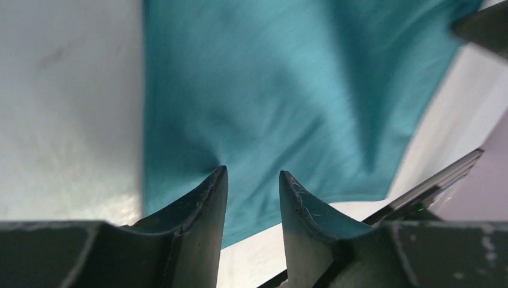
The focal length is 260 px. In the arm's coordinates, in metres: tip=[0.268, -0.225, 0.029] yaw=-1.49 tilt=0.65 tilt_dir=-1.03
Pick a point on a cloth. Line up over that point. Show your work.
Cloth: pixel (293, 82)
Where the gripper would land: (238, 162)
Error right in the image ≈ 0.038 m
Error up in the image ≈ 0.044 m
Image right, in the arm's axes = (cos(yaw), sin(yaw)) = (cos(-1.49), sin(-1.49)) = (0.081, -0.997)
Image up, in the arm's axes = (-sin(yaw), cos(yaw)) = (0.997, 0.081)
Move = error right * image right + error up * image up = 0.038 * (0.081, -0.997) + 0.044 * (0.997, 0.081) = (0.047, -0.034) m
Target = tip + move = (0.268, -0.225) + (0.047, -0.034) = (0.315, -0.259) m
Length of the move = sqrt(0.047^2 + (-0.034)^2) = 0.058 m
Already lined up (within 0.02 m)? 0.058 >= 0.02, so no
